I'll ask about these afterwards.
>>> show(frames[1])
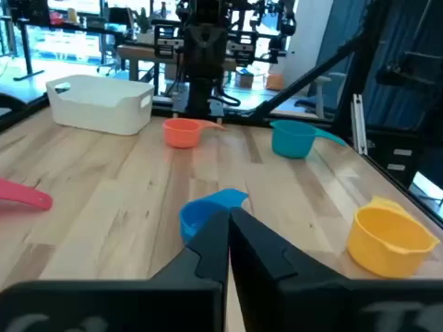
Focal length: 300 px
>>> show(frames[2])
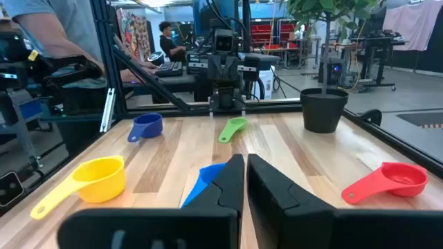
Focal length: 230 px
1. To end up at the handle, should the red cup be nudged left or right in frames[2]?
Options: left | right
left
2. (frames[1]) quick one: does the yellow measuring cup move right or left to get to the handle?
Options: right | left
left
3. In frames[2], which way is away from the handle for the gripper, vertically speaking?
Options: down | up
up
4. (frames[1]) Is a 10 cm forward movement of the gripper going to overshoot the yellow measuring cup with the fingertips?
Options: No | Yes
No
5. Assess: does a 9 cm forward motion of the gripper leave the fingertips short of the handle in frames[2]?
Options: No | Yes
Yes
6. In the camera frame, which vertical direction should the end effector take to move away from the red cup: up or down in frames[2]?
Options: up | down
up
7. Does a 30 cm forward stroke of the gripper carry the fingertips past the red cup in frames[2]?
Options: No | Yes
Yes
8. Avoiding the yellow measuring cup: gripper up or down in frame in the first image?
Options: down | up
up
